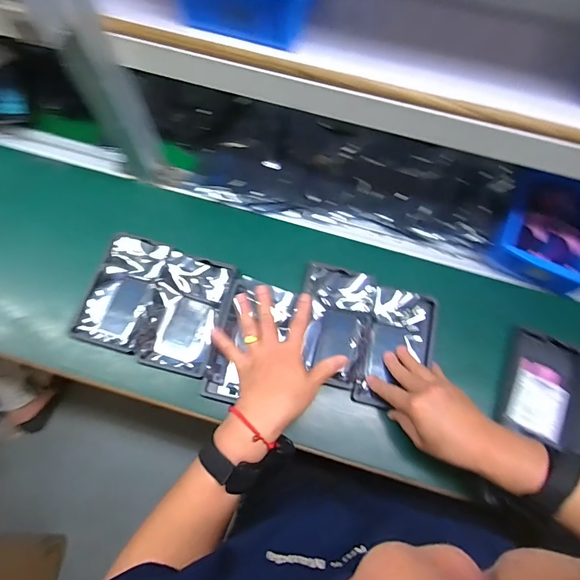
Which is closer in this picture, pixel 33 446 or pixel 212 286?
pixel 212 286

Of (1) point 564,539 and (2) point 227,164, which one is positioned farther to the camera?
(2) point 227,164

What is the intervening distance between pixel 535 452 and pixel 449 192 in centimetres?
35.0

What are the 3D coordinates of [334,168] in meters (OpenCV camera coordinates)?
(0.069, -0.189, 0.596)

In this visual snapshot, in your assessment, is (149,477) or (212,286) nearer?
(212,286)

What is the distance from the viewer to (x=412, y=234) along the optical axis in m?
0.568

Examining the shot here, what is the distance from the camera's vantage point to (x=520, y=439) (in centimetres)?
38.5

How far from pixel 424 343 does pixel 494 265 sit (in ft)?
0.531

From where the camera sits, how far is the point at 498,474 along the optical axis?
0.374 metres

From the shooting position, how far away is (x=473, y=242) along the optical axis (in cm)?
55.7

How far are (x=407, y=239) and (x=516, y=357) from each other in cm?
21.9

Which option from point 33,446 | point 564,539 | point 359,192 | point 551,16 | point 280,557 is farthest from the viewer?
point 33,446

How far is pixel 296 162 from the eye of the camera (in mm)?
593

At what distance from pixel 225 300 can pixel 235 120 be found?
0.305 m

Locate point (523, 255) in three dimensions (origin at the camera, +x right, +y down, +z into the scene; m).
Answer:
(0.303, -0.045, 0.499)

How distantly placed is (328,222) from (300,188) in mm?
67

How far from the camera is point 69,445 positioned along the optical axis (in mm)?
1140

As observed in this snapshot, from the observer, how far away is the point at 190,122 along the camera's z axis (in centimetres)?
62.6

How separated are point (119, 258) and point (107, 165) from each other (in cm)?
17.2

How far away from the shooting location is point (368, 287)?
1.704 feet

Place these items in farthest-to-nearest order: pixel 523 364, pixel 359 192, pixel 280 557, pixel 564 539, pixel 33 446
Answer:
pixel 33 446
pixel 359 192
pixel 523 364
pixel 564 539
pixel 280 557

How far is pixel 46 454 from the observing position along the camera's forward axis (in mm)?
1134

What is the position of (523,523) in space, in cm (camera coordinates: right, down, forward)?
(23.1, 23.1, 38.1)
